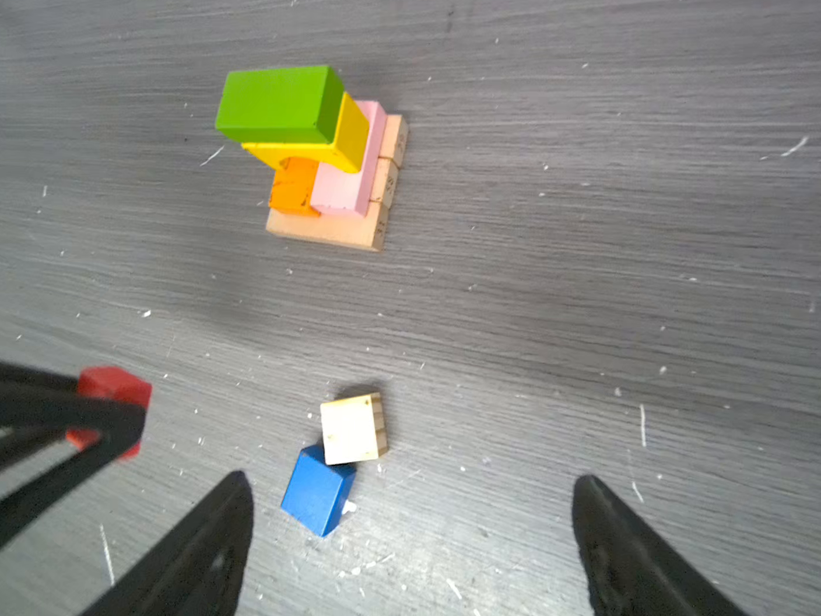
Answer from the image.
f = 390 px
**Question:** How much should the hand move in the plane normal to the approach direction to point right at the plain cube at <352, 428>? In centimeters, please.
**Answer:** It's 3 cm left and 7 cm down.

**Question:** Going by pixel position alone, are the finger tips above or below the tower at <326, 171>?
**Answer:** In the shot, the finger tips are below the tower at <326, 171>.

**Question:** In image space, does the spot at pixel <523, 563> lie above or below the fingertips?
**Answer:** The spot at pixel <523, 563> appears below the fingertips in the frame.

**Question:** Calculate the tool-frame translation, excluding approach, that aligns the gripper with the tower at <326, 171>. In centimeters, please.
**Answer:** The gripper should go 5 cm left and 3 cm up.

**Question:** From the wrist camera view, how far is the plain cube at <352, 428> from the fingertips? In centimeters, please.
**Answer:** Around 12 cm to the plain cube at <352, 428>.

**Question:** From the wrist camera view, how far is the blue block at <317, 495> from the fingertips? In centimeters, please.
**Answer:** Around 13 cm to the blue block at <317, 495>.

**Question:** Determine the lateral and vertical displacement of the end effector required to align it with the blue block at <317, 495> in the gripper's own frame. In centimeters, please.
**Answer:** You'd move 5 cm left and 10 cm down.

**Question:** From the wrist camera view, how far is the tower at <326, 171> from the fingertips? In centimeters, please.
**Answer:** Around 17 cm to the tower at <326, 171>.

